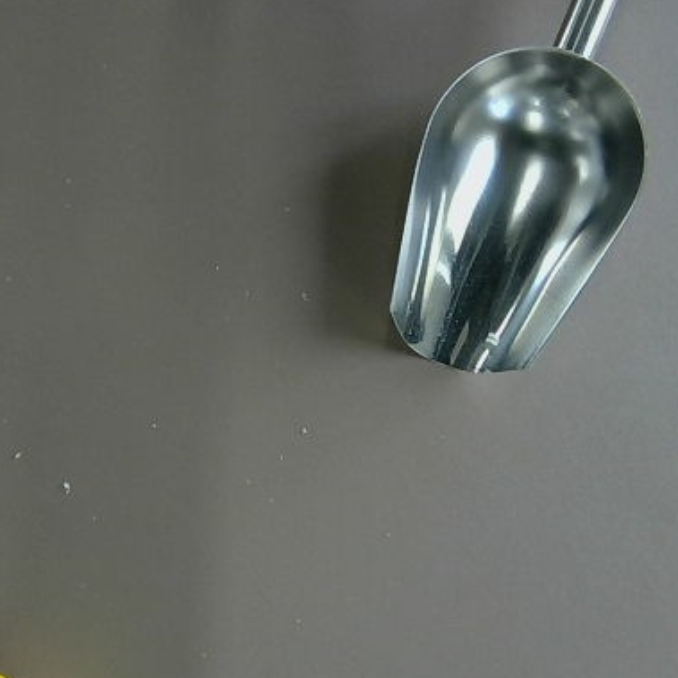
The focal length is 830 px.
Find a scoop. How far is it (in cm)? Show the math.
Position in the image: (530, 161)
Endpoints: (452, 84), (643, 134)
Span in the image = sqrt((643 - 452)^2 + (134 - 84)^2) = 197 px
True span ≈ 8.6 cm
Depth = focal length * true span / span in the image = 830 * 8.6 / 197 = 36.2 cm
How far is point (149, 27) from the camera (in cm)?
40.7
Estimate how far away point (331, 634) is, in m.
0.385
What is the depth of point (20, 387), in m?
0.391
